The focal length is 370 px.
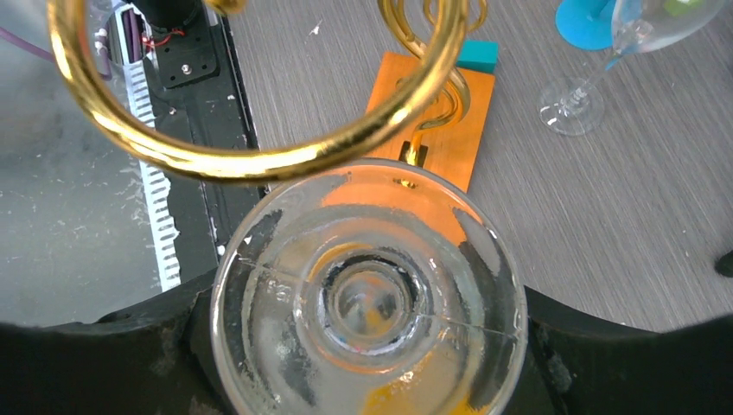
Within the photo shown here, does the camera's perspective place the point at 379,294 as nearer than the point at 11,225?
Yes

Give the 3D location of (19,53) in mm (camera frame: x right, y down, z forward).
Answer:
(-452, -201, 481)

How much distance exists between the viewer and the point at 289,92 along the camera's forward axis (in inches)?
16.85

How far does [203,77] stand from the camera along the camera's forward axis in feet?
1.44

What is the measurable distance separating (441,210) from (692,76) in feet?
1.50

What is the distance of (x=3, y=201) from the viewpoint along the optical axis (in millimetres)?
434

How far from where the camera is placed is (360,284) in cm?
7.7

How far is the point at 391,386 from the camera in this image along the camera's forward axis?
73 millimetres

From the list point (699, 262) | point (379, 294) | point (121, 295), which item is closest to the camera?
point (379, 294)

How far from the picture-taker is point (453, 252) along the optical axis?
3.18 inches

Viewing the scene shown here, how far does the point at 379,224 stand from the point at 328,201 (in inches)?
0.49

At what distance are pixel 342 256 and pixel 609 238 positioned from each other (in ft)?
1.21

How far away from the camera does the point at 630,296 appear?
0.35 metres

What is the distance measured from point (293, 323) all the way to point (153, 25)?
506 millimetres

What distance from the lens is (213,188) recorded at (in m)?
0.41

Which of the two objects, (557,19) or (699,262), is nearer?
(699,262)

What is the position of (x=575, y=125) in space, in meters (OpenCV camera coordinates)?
(0.214, -0.086, 0.384)

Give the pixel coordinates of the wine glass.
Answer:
(369, 298)
